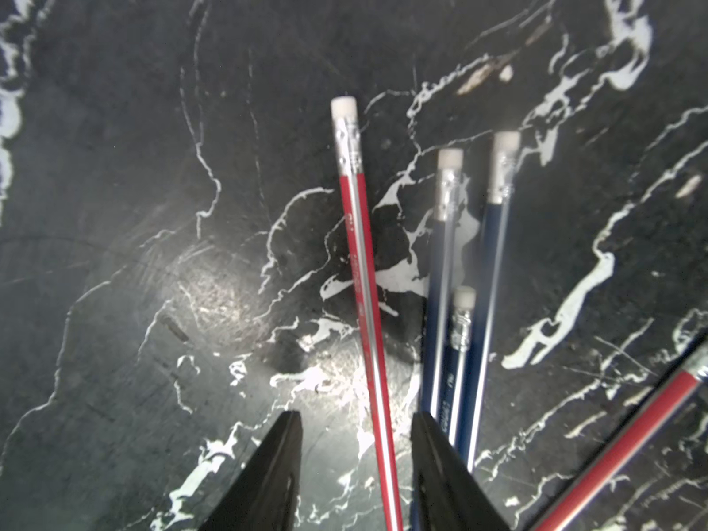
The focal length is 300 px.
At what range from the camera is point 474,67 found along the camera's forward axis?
83 millimetres

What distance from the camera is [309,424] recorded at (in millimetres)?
115

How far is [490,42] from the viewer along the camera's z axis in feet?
0.268

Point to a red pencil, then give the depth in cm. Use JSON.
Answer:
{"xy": [359, 257], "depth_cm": 9.2}

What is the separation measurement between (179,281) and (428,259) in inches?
3.19

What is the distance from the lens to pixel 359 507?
0.128m

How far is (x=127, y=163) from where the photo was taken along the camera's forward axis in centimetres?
8.7

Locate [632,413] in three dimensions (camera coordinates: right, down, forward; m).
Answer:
(0.116, 0.058, 0.122)

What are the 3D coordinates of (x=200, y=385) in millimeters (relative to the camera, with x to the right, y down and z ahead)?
(-55, 40, 108)

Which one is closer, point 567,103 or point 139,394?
point 567,103

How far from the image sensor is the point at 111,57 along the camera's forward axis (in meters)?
0.079

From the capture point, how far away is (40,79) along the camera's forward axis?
0.080 meters

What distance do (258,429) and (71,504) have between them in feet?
0.267

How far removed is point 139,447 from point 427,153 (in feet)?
0.469

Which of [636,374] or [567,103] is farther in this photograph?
[636,374]

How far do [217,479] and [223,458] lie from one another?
0.033 ft

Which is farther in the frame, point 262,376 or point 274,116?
point 262,376

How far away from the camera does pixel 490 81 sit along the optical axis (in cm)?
8.4
